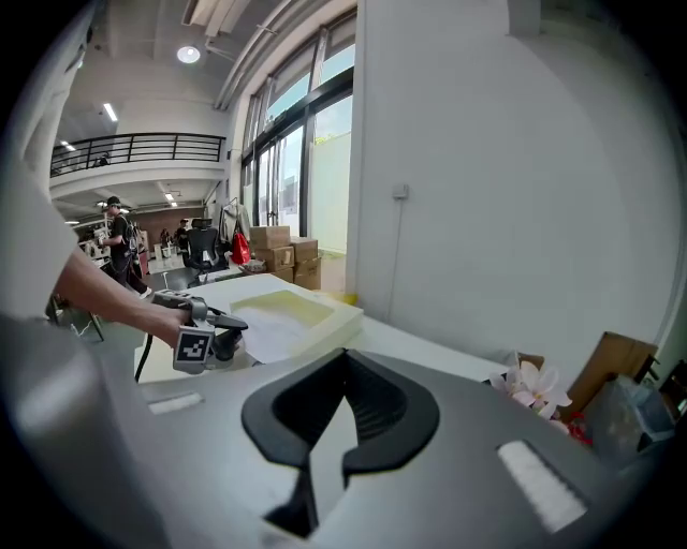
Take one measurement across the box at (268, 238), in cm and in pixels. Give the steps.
True span ≈ 31.9 cm
Edge pixels: (250, 238), (290, 238)
Span in the image = 290 - 250 = 40 px
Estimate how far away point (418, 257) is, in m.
0.859
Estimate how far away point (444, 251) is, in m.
0.760
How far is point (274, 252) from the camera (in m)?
1.151
